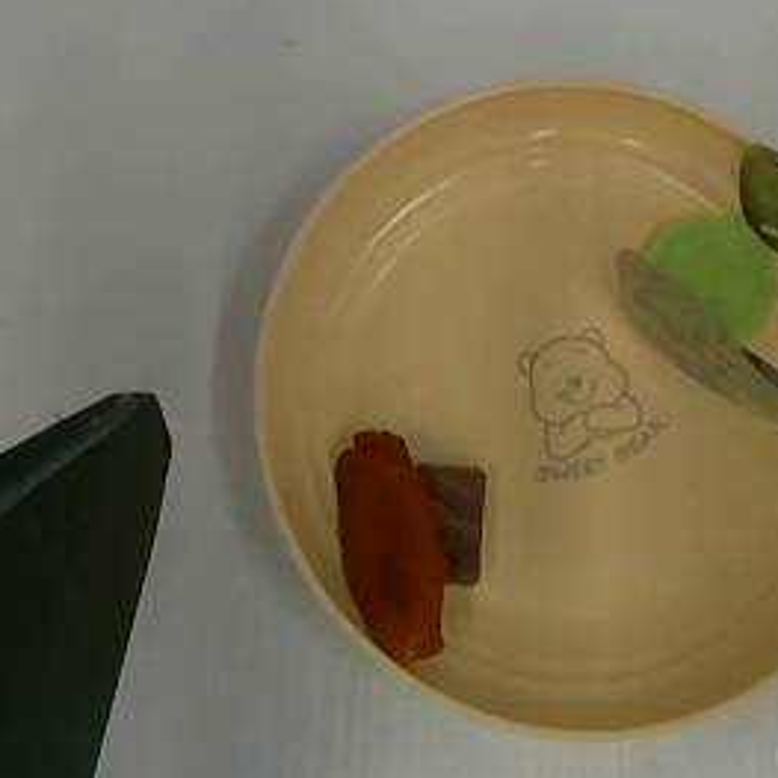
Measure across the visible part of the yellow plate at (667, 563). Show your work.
Actual span ≈ 19.4 cm
Opposite edges: (452, 109), (616, 732)
Apparent span = √((616 − 452)² + (732 − 109)²) = 644 px
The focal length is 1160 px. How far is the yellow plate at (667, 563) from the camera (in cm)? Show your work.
Depth = focal length × actual span ÷ apparent span = 1160 × 19.4 ÷ 644 = 34.9 cm
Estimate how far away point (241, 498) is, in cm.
35.2
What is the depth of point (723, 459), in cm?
37.2
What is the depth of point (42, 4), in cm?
38.0
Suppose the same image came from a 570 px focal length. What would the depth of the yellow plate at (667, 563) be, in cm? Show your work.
Depth = focal length × actual span ÷ apparent span = 570 × 19.4 ÷ 644 = 17.2 cm
